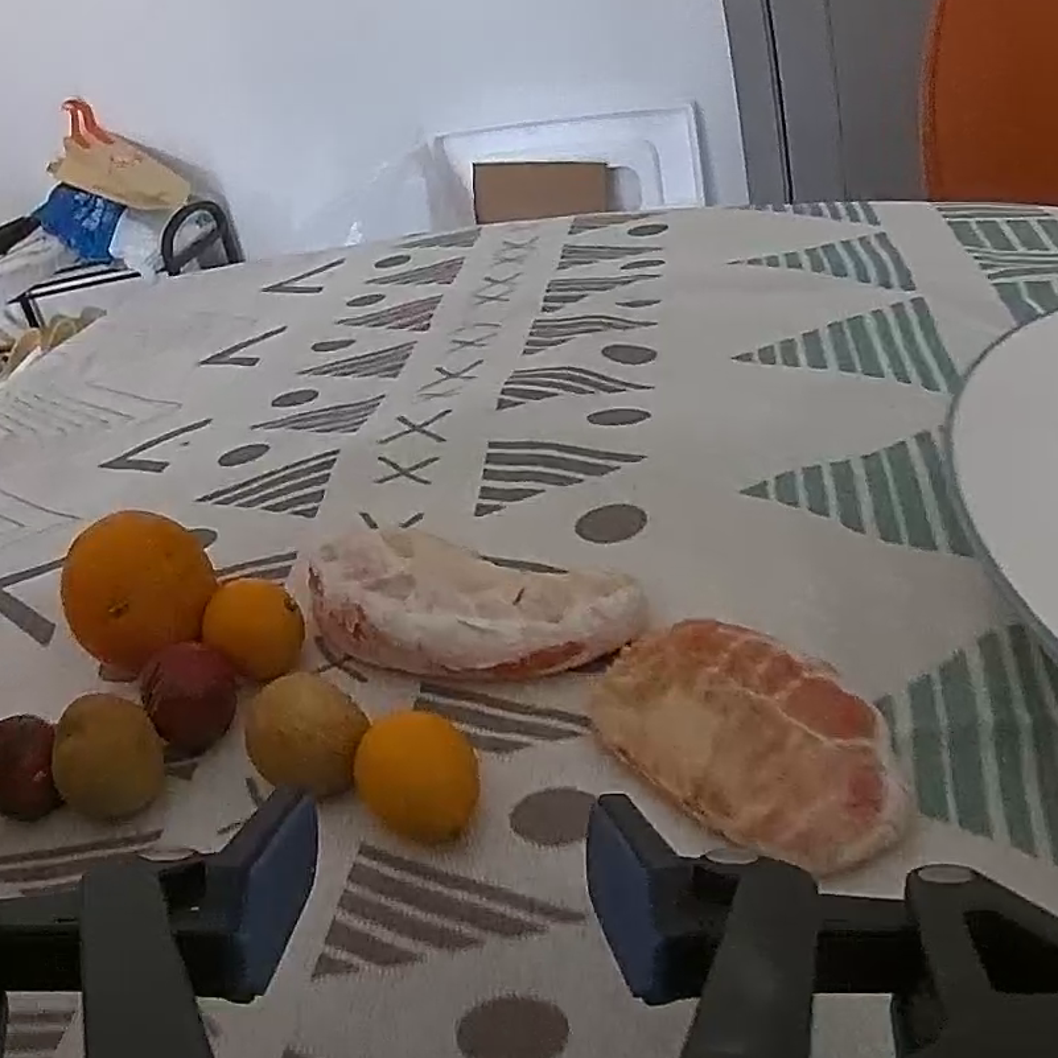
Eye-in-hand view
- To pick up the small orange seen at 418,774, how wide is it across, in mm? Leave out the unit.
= 26
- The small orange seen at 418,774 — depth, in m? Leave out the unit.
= 0.184
